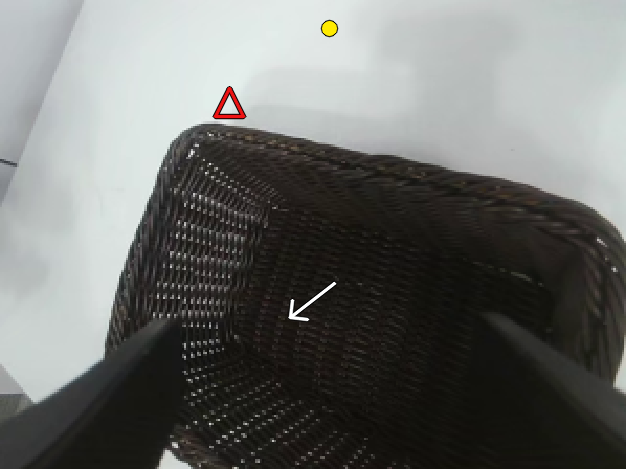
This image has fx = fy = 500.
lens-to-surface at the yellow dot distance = 368 mm
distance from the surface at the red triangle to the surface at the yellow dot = 95 mm
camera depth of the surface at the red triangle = 398 mm
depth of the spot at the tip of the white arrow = 319 mm
